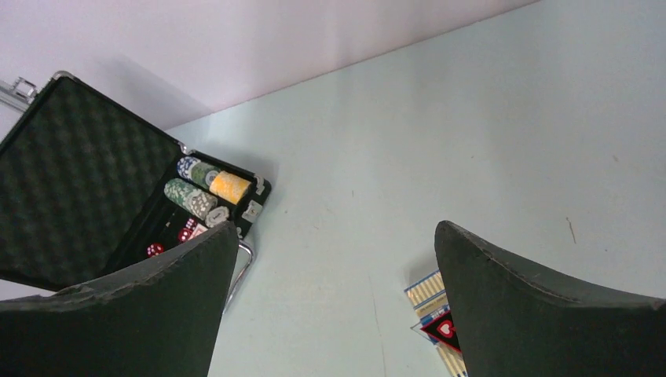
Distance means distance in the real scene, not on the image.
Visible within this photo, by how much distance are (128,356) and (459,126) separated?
415mm

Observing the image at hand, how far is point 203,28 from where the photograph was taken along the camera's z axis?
0.52 m

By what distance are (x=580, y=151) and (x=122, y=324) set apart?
0.41m

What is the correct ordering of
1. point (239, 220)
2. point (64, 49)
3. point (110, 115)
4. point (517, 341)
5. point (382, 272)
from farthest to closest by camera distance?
point (64, 49), point (110, 115), point (239, 220), point (382, 272), point (517, 341)

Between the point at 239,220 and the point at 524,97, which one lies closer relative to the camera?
the point at 524,97

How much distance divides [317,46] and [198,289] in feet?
1.66

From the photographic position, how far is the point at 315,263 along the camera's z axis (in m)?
0.43

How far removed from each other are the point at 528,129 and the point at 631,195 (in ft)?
0.38

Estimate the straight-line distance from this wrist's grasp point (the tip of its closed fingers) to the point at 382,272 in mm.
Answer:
251

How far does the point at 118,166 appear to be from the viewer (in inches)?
21.61

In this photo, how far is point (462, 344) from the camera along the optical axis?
0.386 feet

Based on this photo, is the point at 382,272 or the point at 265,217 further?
the point at 265,217

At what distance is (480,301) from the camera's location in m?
0.10

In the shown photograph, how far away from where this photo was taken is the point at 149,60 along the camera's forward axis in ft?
1.93

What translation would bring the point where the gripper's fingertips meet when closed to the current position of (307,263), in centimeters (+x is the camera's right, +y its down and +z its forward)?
(-3.6, 7.8, 28.4)

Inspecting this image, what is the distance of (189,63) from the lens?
1.926 feet

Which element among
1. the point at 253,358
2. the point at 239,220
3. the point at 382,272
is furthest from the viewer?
the point at 239,220

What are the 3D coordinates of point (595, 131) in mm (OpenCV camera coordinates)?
(267, -59, 343)

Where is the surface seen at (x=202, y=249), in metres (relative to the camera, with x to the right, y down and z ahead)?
(-0.045, 0.020, 0.113)

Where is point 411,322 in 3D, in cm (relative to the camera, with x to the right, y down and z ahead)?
(7.8, 13.7, 34.5)

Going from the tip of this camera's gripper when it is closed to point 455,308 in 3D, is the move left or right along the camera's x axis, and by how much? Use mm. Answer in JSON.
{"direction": "right", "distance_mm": 45}

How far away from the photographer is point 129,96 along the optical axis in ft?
2.21

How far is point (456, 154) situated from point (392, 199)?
0.09 meters

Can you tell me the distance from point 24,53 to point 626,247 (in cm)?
89.9

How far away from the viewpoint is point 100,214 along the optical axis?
54.5cm

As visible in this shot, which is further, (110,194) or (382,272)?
(110,194)

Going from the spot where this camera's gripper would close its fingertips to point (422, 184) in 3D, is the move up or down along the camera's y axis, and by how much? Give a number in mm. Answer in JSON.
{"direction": "up", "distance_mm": 23}
